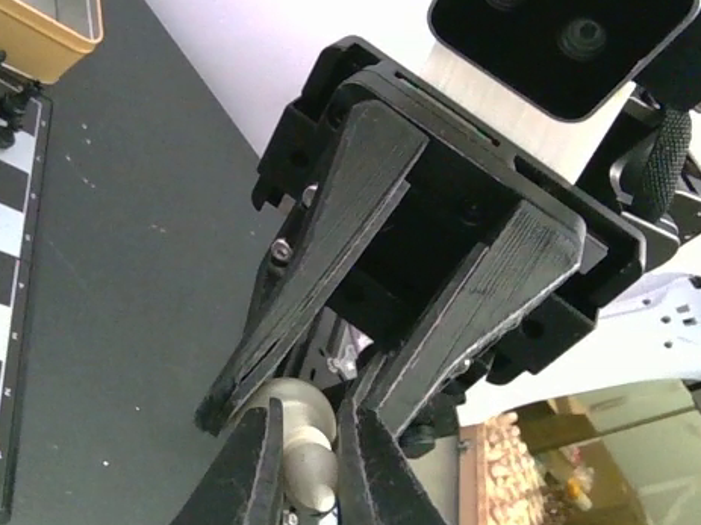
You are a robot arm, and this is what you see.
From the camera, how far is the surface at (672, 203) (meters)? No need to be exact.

0.25 m

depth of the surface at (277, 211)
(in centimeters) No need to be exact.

67 cm

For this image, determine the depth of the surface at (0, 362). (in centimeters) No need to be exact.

30 cm

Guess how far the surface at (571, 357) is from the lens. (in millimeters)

434 mm

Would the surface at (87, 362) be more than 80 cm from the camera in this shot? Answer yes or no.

No

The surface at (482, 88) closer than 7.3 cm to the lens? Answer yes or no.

No

